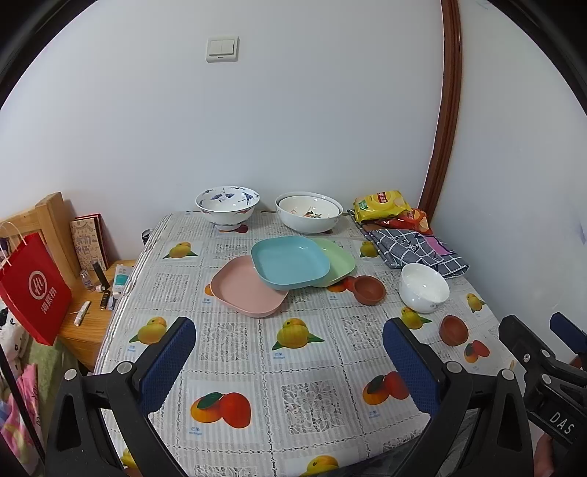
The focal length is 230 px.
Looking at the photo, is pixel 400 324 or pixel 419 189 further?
pixel 419 189

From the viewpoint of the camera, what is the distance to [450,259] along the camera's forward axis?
52.7 centimetres

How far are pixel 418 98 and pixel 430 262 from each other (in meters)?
0.593

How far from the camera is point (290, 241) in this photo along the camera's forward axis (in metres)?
0.482

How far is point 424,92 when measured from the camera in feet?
1.801

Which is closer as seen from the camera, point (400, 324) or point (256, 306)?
point (400, 324)

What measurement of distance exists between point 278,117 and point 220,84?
0.205m

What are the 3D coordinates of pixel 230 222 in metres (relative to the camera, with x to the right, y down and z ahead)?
(-0.154, -0.084, 0.558)

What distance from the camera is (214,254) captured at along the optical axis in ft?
1.668

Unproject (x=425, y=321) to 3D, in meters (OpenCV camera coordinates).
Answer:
(0.281, 0.139, 0.394)

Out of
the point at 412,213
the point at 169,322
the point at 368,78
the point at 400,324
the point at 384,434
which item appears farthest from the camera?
the point at 412,213

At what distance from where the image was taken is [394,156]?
694 millimetres

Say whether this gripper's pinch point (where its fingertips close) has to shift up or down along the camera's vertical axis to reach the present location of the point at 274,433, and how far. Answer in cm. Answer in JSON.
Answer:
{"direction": "down", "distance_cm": 19.4}

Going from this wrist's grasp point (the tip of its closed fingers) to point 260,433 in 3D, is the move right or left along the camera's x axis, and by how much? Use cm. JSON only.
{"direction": "left", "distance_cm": 3.8}

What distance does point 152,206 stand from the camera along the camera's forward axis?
64.4 cm

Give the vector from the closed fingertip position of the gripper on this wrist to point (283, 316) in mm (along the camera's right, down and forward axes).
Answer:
(-12, 74, 259)

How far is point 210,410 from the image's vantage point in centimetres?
23.5

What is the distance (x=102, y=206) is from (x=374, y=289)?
89.9 cm

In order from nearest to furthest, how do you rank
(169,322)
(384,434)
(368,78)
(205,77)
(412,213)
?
(384,434) → (169,322) → (205,77) → (368,78) → (412,213)

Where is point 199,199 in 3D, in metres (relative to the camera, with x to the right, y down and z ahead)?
(-0.256, -0.156, 0.582)

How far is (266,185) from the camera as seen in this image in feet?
2.260

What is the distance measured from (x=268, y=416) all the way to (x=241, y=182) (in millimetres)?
626

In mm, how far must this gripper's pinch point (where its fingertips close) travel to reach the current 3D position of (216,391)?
227

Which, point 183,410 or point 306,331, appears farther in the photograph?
point 306,331

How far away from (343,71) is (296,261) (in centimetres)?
59.3

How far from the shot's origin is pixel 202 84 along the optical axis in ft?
1.523

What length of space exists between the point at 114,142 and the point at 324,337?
2.657ft
